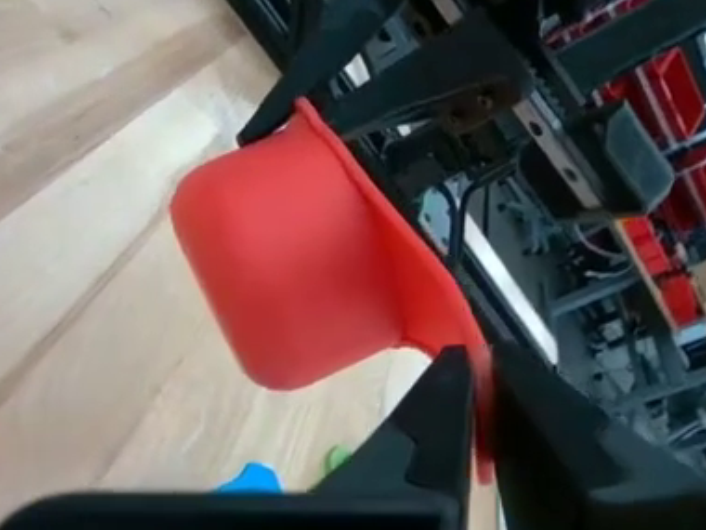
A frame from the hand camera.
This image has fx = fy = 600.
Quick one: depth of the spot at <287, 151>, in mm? Approximately 149 mm
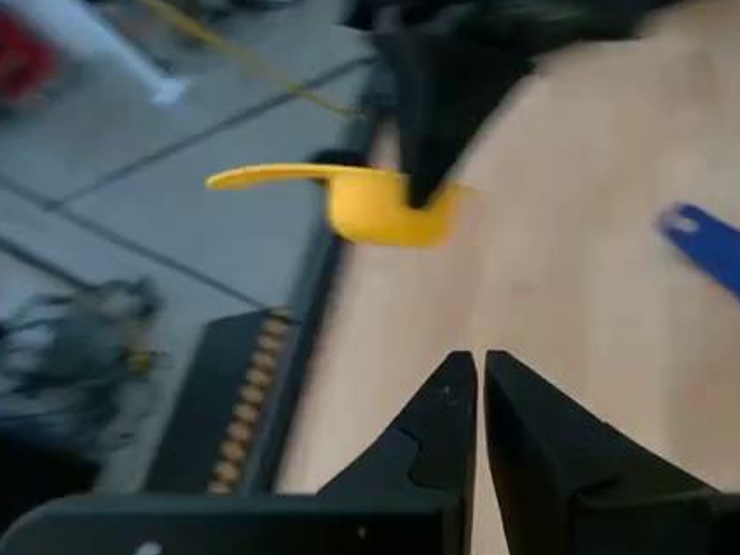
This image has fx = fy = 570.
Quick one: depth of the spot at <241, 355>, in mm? Approximately 2035 mm
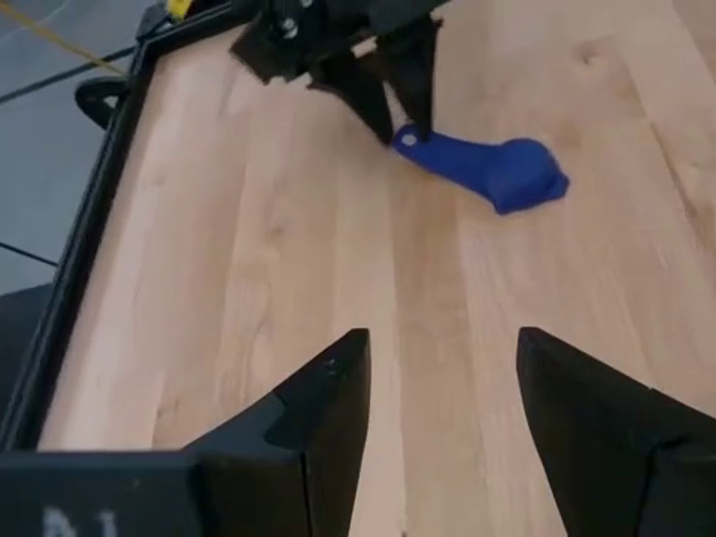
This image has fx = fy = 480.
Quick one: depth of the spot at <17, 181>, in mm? Approximately 2438 mm
